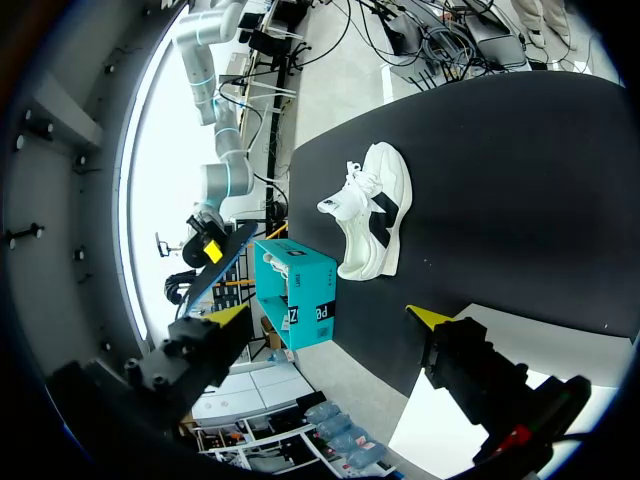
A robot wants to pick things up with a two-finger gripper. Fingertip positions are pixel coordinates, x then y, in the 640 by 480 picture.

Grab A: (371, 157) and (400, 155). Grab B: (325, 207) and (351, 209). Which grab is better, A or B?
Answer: B

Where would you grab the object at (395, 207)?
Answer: [[332, 223], [334, 183]]

